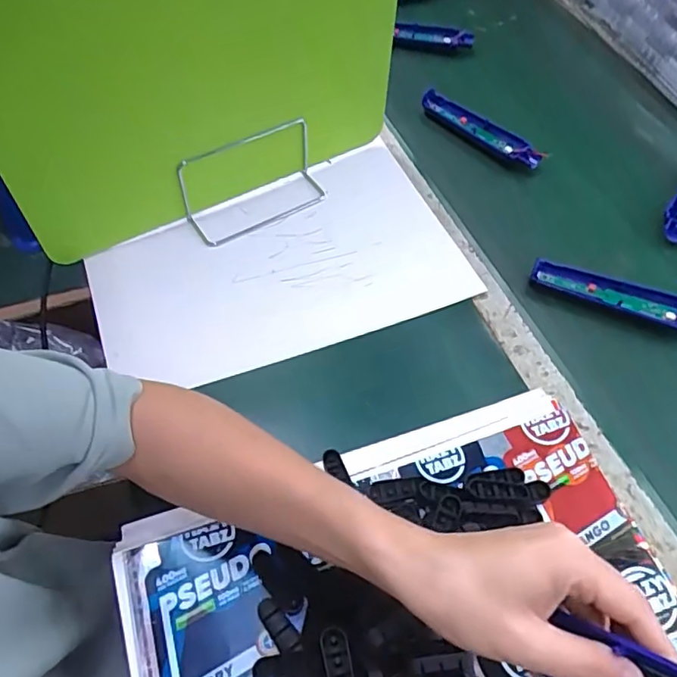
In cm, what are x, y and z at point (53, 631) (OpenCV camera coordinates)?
(-19.7, 20.3, 39.4)

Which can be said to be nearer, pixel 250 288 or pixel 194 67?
pixel 194 67

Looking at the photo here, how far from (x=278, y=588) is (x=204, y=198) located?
0.46 metres

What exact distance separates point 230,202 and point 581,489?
0.46 m

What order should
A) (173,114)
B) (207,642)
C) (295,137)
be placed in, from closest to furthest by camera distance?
(207,642), (173,114), (295,137)

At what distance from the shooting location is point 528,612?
277mm

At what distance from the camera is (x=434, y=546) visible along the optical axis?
12.04 inches

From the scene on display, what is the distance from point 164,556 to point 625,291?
19.34 inches

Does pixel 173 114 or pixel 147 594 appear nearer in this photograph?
pixel 147 594

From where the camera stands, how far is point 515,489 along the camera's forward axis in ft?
1.42

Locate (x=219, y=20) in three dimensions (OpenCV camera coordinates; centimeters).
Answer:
(-6.6, -17.7, 31.6)

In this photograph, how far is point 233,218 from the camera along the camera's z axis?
62.5 centimetres

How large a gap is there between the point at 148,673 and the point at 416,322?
0.36 m

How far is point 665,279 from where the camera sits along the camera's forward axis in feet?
2.06

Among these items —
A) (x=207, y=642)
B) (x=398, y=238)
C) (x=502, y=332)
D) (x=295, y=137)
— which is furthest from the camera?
(x=398, y=238)

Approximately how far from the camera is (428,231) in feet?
2.50

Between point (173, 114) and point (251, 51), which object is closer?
point (251, 51)

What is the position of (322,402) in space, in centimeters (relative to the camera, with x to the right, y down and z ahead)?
(-1.4, 5.6, 49.7)

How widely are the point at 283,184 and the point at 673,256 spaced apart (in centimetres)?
44.2

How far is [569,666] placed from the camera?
0.892ft

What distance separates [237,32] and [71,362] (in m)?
0.24

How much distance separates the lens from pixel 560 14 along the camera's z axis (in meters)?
0.97

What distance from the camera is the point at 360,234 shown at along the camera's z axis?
66.3 cm
